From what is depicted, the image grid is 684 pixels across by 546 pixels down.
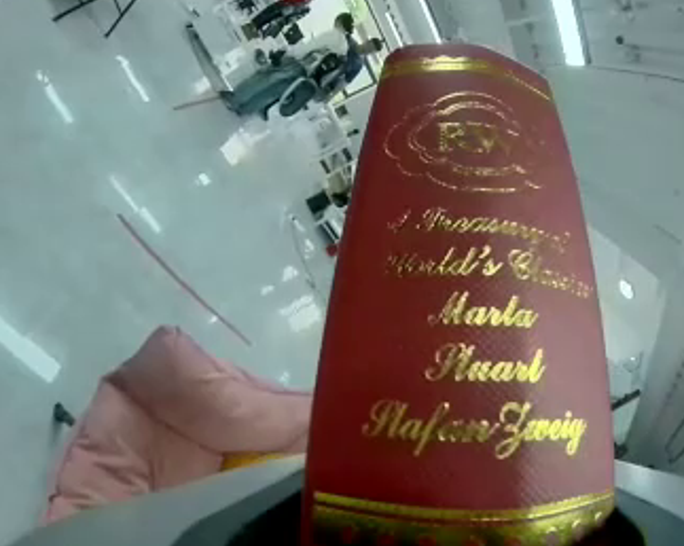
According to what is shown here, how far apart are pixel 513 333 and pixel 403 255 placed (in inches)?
1.12

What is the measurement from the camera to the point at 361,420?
6.1 cm

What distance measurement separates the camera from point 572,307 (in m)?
0.060

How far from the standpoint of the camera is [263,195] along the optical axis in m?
2.962

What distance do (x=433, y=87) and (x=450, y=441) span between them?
9.4 cm

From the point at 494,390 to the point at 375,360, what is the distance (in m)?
0.024

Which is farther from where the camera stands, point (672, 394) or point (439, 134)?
point (672, 394)

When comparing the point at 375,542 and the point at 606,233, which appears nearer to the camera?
the point at 375,542

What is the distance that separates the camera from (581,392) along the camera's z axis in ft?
0.171

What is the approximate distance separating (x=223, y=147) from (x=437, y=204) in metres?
2.843

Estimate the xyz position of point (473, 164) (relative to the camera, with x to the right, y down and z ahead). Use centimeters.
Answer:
(3.2, -2.8, 7.3)

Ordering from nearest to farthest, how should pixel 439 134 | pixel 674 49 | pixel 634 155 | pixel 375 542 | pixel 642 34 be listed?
pixel 375 542
pixel 439 134
pixel 674 49
pixel 642 34
pixel 634 155

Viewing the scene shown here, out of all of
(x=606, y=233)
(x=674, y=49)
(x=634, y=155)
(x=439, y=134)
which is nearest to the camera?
(x=439, y=134)

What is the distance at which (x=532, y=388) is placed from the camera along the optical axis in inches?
2.06

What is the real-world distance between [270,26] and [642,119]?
3.456m

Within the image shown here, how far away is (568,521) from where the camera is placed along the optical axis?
0.042 meters

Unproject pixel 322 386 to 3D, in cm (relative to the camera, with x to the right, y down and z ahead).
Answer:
(-0.5, 2.5, 7.1)

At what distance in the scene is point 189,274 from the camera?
1.667 m

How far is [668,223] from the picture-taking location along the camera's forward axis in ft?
4.915

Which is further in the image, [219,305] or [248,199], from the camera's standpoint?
[248,199]

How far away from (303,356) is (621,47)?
124.15 inches

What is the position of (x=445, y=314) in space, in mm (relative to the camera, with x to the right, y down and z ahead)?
(20, 8, 61)

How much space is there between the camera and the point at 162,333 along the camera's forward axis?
1.922ft
